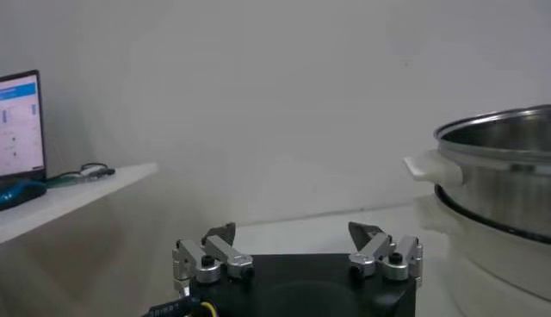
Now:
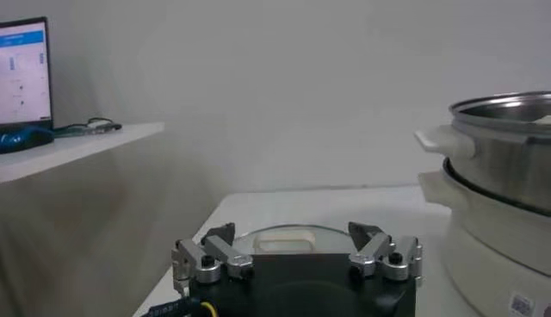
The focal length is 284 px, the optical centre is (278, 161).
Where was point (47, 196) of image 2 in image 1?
[42, 245]
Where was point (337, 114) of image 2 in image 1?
[328, 141]
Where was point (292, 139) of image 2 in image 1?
[285, 168]
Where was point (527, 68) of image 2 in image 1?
[505, 84]
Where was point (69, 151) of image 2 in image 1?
[61, 204]
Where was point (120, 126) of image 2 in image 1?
[113, 170]
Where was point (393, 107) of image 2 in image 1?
[381, 130]
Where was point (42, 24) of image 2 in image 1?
[34, 77]
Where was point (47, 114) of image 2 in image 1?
[40, 164]
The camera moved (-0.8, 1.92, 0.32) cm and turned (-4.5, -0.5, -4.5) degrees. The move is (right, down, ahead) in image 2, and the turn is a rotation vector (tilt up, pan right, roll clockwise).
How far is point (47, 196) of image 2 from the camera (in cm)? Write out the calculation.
Match in image 1: (42, 245)
Lens distortion: small
Corrected for the turn = (42, 245) rotated by (4.5, 0.5, 4.5) degrees = (45, 203)
Parallax in y = 203 − 196 = 7 px, too small to triangulate
Estimated depth ≈ 83.6 cm
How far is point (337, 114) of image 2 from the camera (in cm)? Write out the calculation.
Match in image 1: (328, 141)
Lens distortion: small
Corrected for the turn = (328, 141) rotated by (4.5, 0.5, 4.5) degrees = (333, 123)
Parallax in y = 123 − 114 = 9 px, too small to triangulate
Estimated depth ≈ 65.6 cm
